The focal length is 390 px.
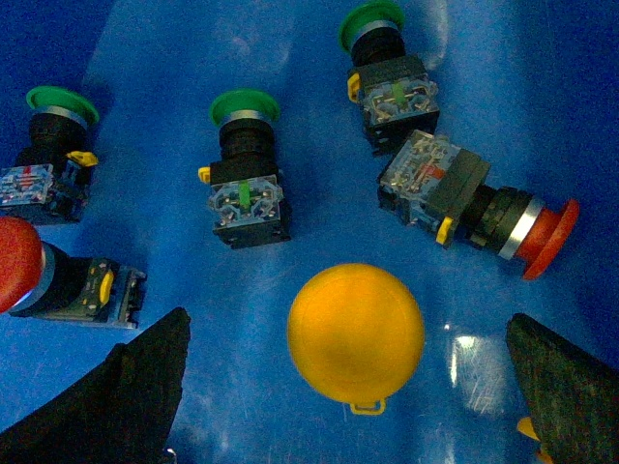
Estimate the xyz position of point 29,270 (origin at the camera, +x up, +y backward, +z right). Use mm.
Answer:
(-12, -137, -100)

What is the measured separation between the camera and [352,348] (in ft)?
0.326

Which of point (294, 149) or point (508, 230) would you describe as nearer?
point (508, 230)

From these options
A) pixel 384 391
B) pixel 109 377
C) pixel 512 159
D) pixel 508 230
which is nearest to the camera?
pixel 109 377

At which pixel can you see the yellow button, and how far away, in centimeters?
(355,332), 10.0 centimeters

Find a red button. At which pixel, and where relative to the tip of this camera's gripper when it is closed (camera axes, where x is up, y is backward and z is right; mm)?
[502, 217], offset (29, -52, 68)

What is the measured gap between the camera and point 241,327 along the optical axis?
0.608ft

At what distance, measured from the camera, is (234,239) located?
0.617 feet

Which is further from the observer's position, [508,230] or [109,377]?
[508,230]

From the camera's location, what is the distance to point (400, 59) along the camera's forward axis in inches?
7.52

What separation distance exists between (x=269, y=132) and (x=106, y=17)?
0.651ft

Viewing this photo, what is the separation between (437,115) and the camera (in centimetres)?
18.2

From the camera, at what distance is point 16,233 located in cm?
13.8

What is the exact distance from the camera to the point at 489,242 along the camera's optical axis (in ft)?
0.524

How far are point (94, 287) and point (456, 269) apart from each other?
0.530ft

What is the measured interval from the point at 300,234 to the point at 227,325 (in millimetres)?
58

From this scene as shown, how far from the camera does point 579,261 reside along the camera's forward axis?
17.1cm

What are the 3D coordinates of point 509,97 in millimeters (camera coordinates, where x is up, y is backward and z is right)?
(77, -210, 110)

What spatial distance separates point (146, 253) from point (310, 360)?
0.142 meters
